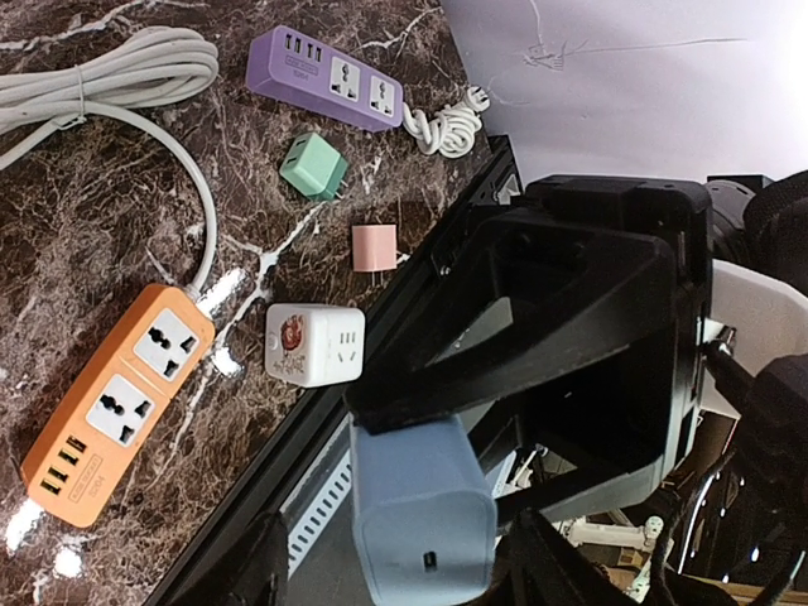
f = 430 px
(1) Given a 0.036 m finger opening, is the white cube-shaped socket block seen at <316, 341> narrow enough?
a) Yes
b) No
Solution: b
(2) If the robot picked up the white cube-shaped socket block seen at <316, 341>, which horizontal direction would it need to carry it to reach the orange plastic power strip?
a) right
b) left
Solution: b
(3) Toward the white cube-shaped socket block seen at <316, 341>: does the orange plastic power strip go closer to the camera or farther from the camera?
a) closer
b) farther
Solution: b
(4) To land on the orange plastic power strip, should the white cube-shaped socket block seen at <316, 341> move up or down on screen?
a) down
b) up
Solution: a
